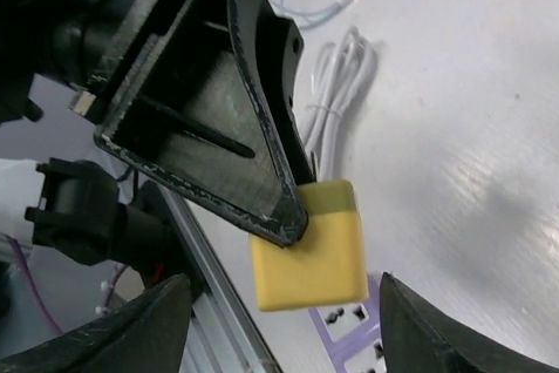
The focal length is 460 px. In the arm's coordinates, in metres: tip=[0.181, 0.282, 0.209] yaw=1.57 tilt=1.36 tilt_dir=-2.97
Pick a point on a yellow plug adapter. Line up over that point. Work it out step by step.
Yellow plug adapter: pixel (319, 272)
Spot straight below the gripper: (310, 297)
Gap right in the image: about 0.004 m
Gap up in the image: about 0.008 m
Image right, in the arm's axes = (cos(yaw), sin(yaw)) = (cos(1.57), sin(1.57)) = (0.001, 1.000)
Image up, in the arm's axes = (-sin(yaw), cos(yaw)) = (-1.000, 0.001)
Move = gap right * image right + gap up * image up = 0.004 * (0.001, 1.000) + 0.008 * (-1.000, 0.001) = (-0.008, 0.004) m
Goal = tip + move = (0.181, 0.282) + (-0.008, 0.004) = (0.173, 0.286) m
Distance to move = sqrt((-0.008)^2 + 0.004^2) = 0.009 m
Lined up before the move (within 0.02 m)? 0.009 < 0.02, so yes
